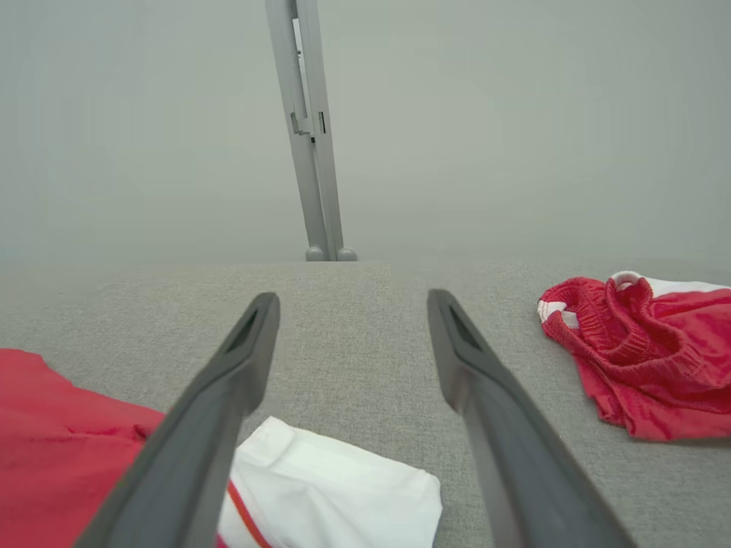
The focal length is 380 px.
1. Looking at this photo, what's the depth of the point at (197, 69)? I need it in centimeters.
around 62.8 cm
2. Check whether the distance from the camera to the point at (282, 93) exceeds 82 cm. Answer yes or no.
no
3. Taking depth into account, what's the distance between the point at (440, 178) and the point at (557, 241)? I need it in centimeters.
around 24.1 cm
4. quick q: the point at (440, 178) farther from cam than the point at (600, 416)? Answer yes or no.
yes
